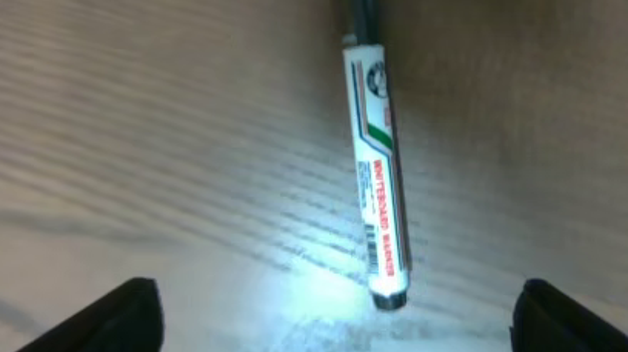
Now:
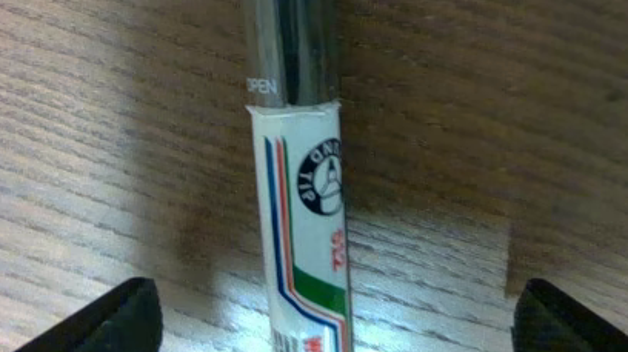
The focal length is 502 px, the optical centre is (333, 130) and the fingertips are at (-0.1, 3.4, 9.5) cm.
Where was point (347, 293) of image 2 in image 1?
[394, 140]
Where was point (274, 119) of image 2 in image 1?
[355, 50]
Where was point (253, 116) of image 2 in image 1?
[345, 52]
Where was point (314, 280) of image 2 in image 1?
[378, 130]
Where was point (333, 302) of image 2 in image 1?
[387, 142]
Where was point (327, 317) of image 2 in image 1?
[384, 150]
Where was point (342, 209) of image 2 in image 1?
[389, 96]
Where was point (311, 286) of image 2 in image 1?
[376, 133]
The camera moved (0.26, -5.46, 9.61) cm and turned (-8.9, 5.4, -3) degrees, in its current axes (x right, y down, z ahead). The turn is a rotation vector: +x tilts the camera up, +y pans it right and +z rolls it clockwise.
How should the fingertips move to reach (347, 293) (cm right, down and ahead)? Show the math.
Same point in image 1: (394, 140)
Lens distortion: small
With the camera's turn undone = (394, 140) rotated by (8.9, -5.4, 3) degrees = (348, 64)
Parallax in y = 64 - 293 = -229 px
Pixels from centre = 64 - 130 = -66 px
Depth = (focal length × move down - pixels from centre × move ahead) / parallax = (502 × (-5.46) - (-66) × 9.61) / (-229) = (-2740.92 - (-634.26)) / (-229) = -2106.66 / (-229) = 9.2 cm
Right of the camera = (x - centre x) × depth / focal length = (347 - 333) × 9.2 / 502 = 0.3 cm
Down from the camera = (y - centre y) × depth / focal length = (293 - 130) × 9.2 / 502 = 3.0 cm
Offset = (right, down, depth) - fingertips = (0.3, 3.0, 9.2) - (-0.1, 3.4, 9.5) = (0.4, -0.4, -0.3) cm
Is that point where the fingertips would close? yes
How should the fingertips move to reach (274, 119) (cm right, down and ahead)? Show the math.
Same point in image 1: (355, 50)
Lens distortion: small
With the camera's turn undone = (355, 50) rotated by (8.9, -5.4, 3) degrees = (314, -33)
Parallax in y = -33 - 119 = -152 px
Pixels from centre = -33 - 130 = -163 px
Depth = (focal length × move down - pixels from centre × move ahead) / parallax = (502 × (-5.46) - (-163) × 9.61) / (-152) = (-2740.92 - (-1566.43)) / (-152) = -1174.49 / (-152) = 7.7 cm
Right of the camera = (x - centre x) × depth / focal length = (274 - 333) × 7.7 / 502 = -0.9 cm
Down from the camera = (y - centre y) × depth / focal length = (119 - 130) × 7.7 / 502 = -0.2 cm
Offset = (right, down, depth) - fingertips = (-0.9, -0.2, 7.7) - (-0.1, 3.4, 9.5) = (-0.8, -3.6, -1.8) cm
Is that point where the fingertips would close? no
